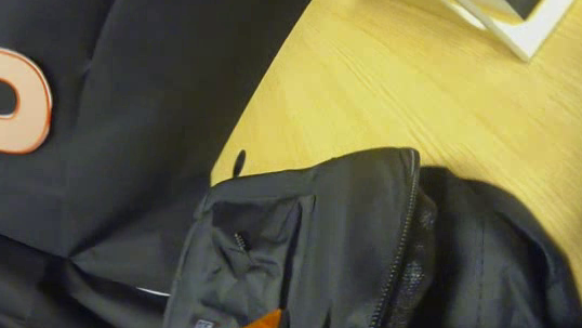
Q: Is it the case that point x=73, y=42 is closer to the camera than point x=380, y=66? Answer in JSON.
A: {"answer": false}
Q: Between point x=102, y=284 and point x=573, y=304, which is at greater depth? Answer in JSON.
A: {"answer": "point x=102, y=284"}
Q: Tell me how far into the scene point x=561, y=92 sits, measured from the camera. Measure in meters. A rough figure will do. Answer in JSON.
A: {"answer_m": 0.16}
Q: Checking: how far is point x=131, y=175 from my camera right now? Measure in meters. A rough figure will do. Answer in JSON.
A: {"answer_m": 0.76}
